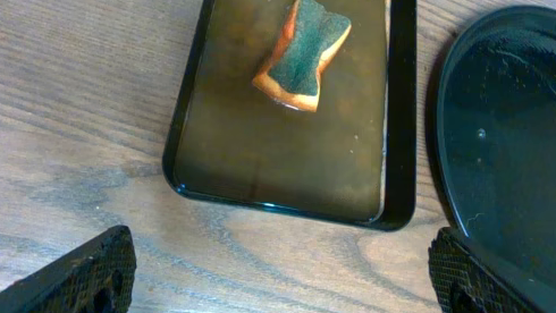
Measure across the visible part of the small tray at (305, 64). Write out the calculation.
Actual span ≈ 18.8 cm
Endpoints: (192, 46), (416, 83)
Span in pixels = √((416 − 192)² + (83 − 46)²) = 227 px
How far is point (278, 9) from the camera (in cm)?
33.6
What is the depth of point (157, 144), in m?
0.271
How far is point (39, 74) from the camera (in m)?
0.262
